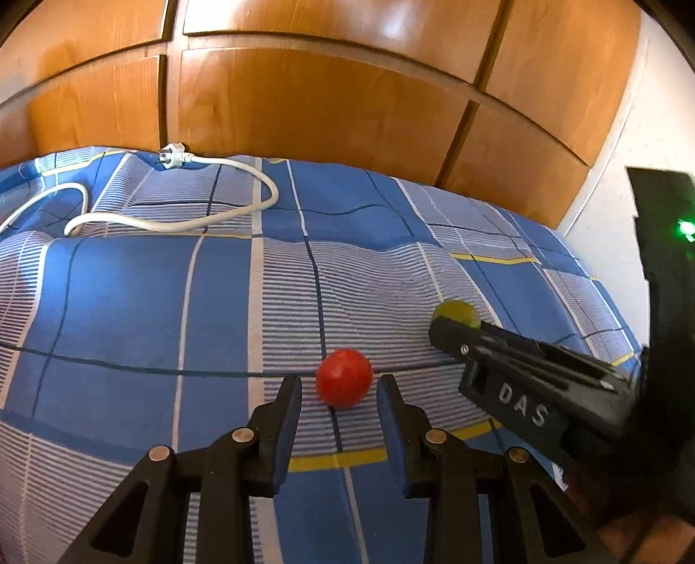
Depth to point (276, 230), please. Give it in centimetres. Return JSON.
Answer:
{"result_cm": 20.8}
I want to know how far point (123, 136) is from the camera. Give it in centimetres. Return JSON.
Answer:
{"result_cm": 22.8}
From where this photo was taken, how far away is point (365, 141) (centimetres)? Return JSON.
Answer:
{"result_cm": 32.8}
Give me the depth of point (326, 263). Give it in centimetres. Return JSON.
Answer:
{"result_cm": 18.8}
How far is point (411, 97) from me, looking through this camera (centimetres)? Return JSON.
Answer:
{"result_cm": 29.4}
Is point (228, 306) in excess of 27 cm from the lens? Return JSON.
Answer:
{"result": false}
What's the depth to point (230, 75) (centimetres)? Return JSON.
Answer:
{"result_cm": 22.9}
